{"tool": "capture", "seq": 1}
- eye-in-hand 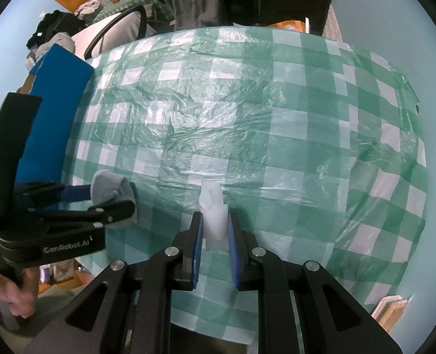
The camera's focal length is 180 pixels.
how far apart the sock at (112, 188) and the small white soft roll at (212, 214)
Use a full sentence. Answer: A string stretched from the sock at (112, 188) to the small white soft roll at (212, 214) would measure 11 cm.
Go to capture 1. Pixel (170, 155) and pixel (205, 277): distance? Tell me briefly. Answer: The distance from pixel (170, 155) to pixel (205, 277) is 13 cm.
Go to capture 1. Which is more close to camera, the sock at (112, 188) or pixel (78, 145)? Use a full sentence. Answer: Checking the sock at (112, 188) against pixel (78, 145), the one with less depth is the sock at (112, 188).
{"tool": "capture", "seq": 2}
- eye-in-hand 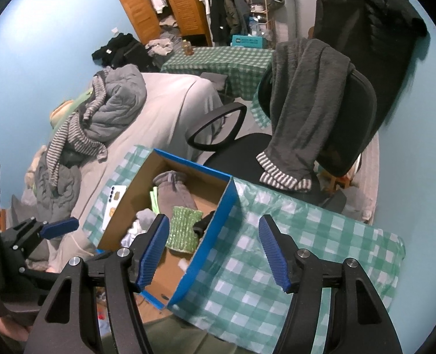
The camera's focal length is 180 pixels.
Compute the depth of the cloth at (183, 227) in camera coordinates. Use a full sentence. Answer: From the viewpoint of this photo, the cloth at (183, 227) is 39 cm away.
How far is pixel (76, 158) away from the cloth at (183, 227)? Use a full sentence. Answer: The segment joining pixel (76, 158) and the cloth at (183, 227) has a length of 114 cm.
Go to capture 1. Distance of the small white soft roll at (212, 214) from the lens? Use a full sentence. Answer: Along the camera's viewing axis, the small white soft roll at (212, 214) is 12 cm out.
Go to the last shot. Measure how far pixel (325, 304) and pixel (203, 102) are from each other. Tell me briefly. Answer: Going straight from pixel (325, 304) to pixel (203, 102) covers 127 cm.
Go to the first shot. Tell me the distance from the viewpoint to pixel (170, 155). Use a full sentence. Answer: By my estimate, pixel (170, 155) is 18 cm from the camera.
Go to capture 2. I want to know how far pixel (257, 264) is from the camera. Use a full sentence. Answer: From where the picture was taken, pixel (257, 264) is about 36 cm away.
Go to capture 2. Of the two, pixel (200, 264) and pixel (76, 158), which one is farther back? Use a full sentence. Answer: Of pixel (200, 264) and pixel (76, 158), the one with the larger depth is pixel (76, 158).
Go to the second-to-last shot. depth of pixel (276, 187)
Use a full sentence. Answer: Relative to the camera, pixel (276, 187) sits at a depth of 15 cm.
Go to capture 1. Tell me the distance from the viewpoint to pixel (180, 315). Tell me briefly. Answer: Pixel (180, 315) appears at a camera distance of 16 cm.
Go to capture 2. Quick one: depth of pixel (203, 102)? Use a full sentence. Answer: From where the picture was taken, pixel (203, 102) is about 118 cm away.
